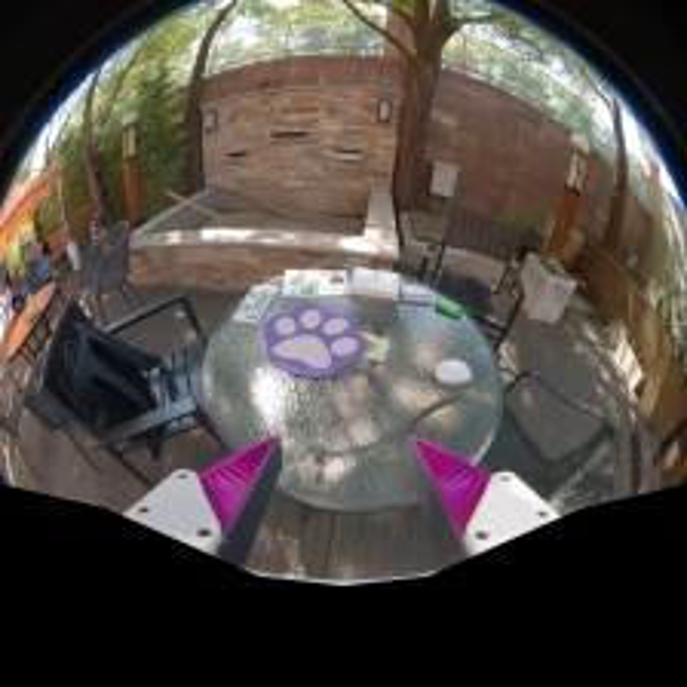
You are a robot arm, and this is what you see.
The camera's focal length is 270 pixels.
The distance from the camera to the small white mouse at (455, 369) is 599 millimetres.
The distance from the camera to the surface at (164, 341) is 1576 millimetres.
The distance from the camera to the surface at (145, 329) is 1643 millimetres.
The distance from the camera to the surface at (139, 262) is 1831 millimetres.
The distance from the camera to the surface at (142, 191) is 2242 millimetres.
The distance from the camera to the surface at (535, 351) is 1788 millimetres.
